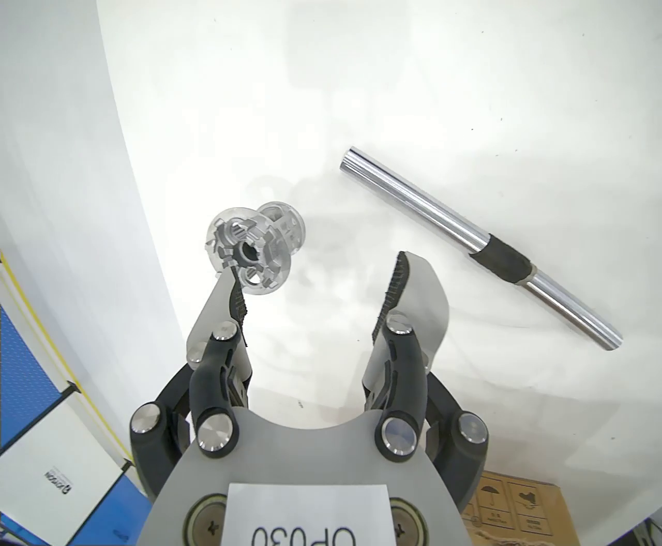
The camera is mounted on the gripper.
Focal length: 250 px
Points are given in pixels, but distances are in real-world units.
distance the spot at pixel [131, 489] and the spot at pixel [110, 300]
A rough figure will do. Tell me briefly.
Best guess: 3.1 metres.
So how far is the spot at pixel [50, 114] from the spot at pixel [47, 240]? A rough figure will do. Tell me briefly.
I get 0.7 metres.
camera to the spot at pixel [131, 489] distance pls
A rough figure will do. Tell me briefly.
Its depth is about 2.8 metres.
